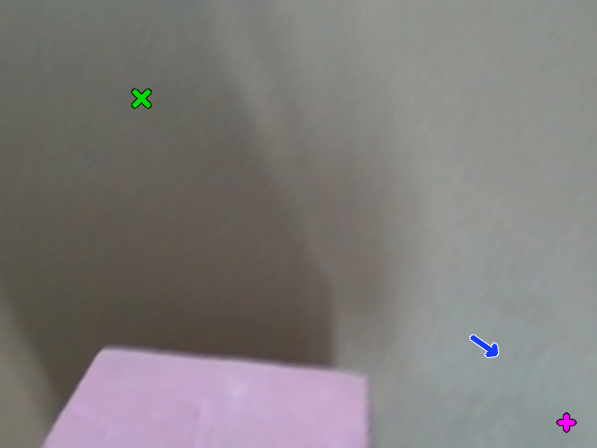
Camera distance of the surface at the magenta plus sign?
around 191mm
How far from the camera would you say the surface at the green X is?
around 179mm
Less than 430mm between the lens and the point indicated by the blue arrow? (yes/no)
yes
